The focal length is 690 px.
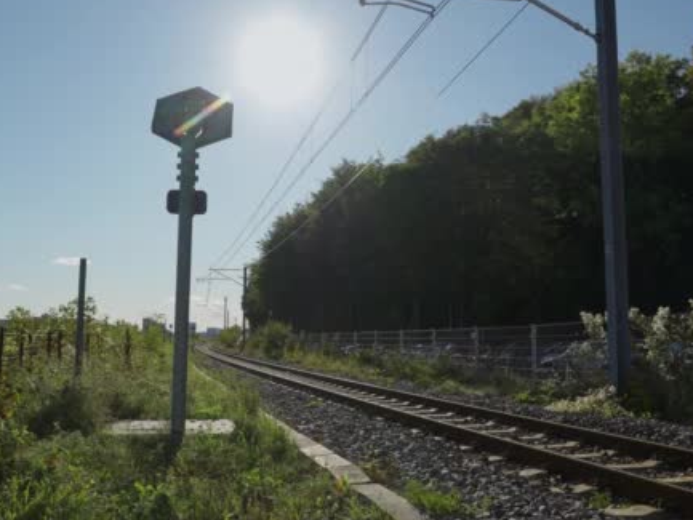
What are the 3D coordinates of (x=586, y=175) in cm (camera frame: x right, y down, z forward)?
(1563, -553, 4563)

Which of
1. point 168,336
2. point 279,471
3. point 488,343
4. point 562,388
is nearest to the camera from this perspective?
point 279,471

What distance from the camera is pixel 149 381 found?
45.7 feet

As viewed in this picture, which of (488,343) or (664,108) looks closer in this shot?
(488,343)

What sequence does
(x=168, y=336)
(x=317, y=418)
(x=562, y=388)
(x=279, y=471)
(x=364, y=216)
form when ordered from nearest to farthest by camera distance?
(x=279, y=471)
(x=317, y=418)
(x=562, y=388)
(x=168, y=336)
(x=364, y=216)

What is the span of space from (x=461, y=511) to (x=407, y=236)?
40.4 metres

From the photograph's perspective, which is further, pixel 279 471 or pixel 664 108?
pixel 664 108

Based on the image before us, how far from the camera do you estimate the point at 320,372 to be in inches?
1083

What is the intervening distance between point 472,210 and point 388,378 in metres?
22.0

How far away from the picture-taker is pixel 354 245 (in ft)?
172

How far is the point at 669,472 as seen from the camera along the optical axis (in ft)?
23.3

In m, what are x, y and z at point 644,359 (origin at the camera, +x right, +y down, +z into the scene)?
(5.83, 1.95, 13.78)

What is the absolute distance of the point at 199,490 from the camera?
580 cm

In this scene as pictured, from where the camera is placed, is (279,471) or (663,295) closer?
(279,471)

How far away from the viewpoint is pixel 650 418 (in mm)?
11512

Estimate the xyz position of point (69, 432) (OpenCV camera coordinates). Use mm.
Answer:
(-3392, 2118, 8374)

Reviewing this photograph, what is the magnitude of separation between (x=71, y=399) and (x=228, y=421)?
2.15 m

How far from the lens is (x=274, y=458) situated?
7.72 m

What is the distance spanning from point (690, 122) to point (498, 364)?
34.6 m

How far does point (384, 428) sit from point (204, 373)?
12.5 m

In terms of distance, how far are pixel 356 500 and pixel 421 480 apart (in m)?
1.37

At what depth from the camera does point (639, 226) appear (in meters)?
41.2

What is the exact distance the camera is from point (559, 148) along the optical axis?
47.0 metres
